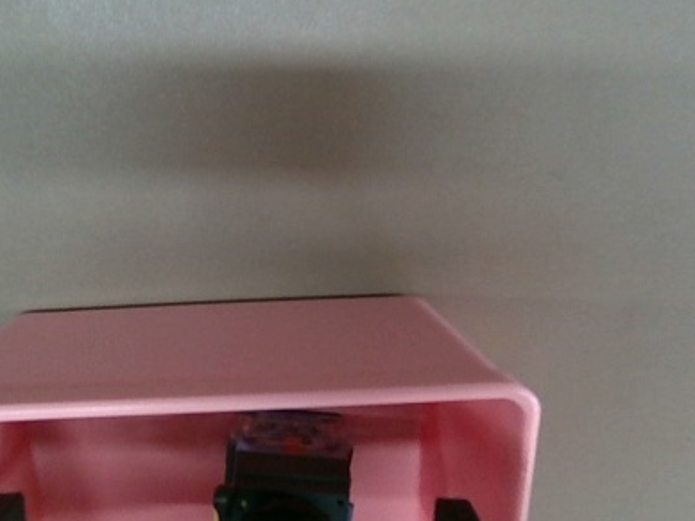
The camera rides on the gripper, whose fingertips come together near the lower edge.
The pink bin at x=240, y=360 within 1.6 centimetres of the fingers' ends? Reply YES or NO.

NO

